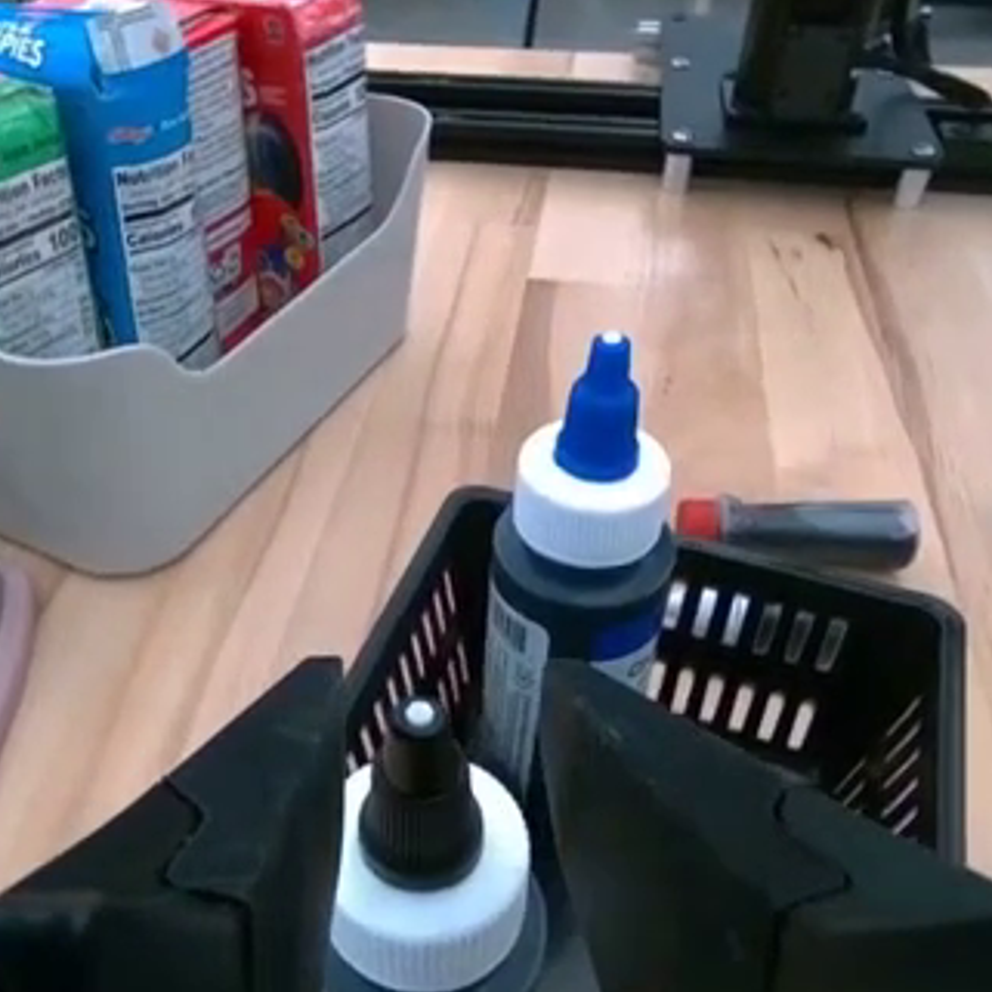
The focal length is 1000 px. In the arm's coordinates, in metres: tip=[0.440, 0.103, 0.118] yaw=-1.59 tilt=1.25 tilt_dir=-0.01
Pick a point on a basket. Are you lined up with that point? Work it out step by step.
Basket: at (814, 641)
Spot straight below the gripper: (448, 771)
Offset right in the picture ≈ 0.089 m
Offset up in the picture ≈ 0.087 m
Picture right, in the arm's axes = (cos(yaw), sin(yaw)) = (cos(-1.59), sin(-1.59)) = (-0.019, -1.000)
Picture up, in the arm's axes = (-sin(yaw), cos(yaw)) = (1.000, -0.019)
Move = offset right × picture right + offset up × picture up = 0.089 × (-0.019, -1.000) + 0.087 × (1.000, -0.019) = (0.085, -0.091) m
Goal = tip + move = (0.440, 0.103) + (0.085, -0.091) = (0.525, 0.012) m
Distance to move = √(0.085² + (-0.091)²) = 0.125 m
Lined up (within 0.02 m)? 0.125 ≥ 0.02, so no
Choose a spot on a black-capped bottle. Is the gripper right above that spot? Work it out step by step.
Black-capped bottle: at (421, 882)
Spot straight below the gripper: (448, 771)
Offset right in the picture ≈ -0.003 m
Offset up in the picture ≈ -0.005 m
Picture right, in the arm's axes = (cos(yaw), sin(yaw)) = (cos(-1.59), sin(-1.59)) = (-0.019, -1.000)
Picture up, in the arm's axes = (-sin(yaw), cos(yaw)) = (1.000, -0.019)
Move = offset right × picture right + offset up × picture up = -0.003 × (-0.019, -1.000) + (-0.005) × (1.000, -0.019) = (-0.005, 0.003) m
Goal = tip + move = (0.440, 0.103) + (-0.005, 0.003) = (0.435, 0.106) m
Distance to move = √((-0.005)² + 0.003²) = 0.006 m
Lined up (within 0.02 m)? 0.006 < 0.02, so yes
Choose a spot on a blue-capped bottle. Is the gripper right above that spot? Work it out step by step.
Blue-capped bottle: at (588, 560)
Spot straight below the gripper: (448, 771)
Offset right in the picture ≈ 0.030 m
Offset up in the picture ≈ 0.062 m
Picture right, in the arm's axes = (cos(yaw), sin(yaw)) = (cos(-1.59), sin(-1.59)) = (-0.019, -1.000)
Picture up, in the arm's axes = (-sin(yaw), cos(yaw)) = (1.000, -0.019)
Move = offset right × picture right + offset up × picture up = 0.030 × (-0.019, -1.000) + 0.062 × (1.000, -0.019) = (0.061, -0.031) m
Goal = tip + move = (0.440, 0.103) + (0.061, -0.031) = (0.501, 0.072) m
Distance to move = √(0.061² + (-0.031)²) = 0.068 m
Lined up (within 0.02 m)? 0.068 ≥ 0.02, so no
